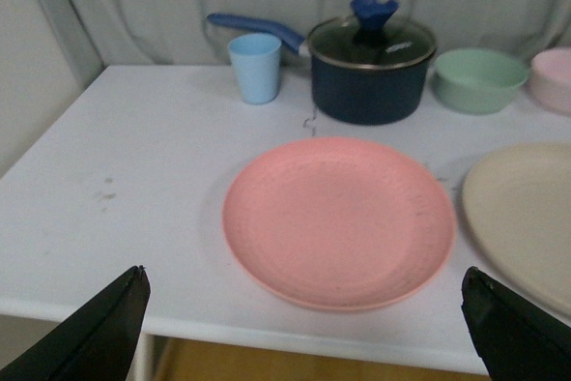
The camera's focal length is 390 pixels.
Query: What distance is the pink plate near (340,223) from the robot's fingertips? Measure in inches. Round it. Leave out the unit.
Result: 13
Query: For alignment with the beige plate near (518,188), is a rightward move of the end effector required? Reply YES or NO.
Result: YES
